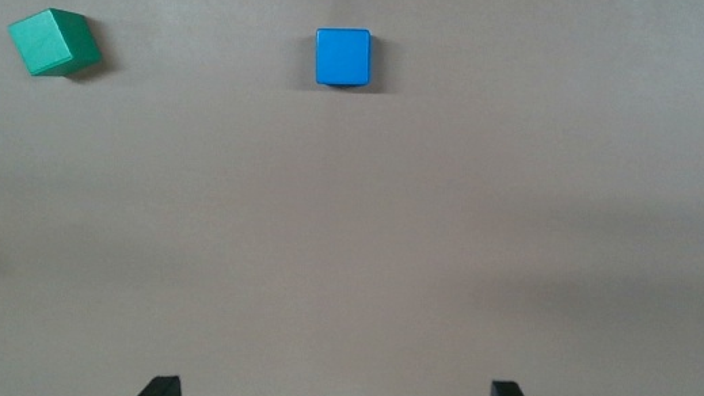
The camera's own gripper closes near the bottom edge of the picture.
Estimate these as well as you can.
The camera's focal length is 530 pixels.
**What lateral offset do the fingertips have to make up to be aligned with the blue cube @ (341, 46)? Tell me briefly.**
For the blue cube @ (341, 46): 0.7 inches to the left.

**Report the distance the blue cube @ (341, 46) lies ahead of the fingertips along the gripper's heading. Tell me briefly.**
Roughly 13.1 inches.

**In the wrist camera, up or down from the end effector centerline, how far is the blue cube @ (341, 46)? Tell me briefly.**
6.4 inches up.

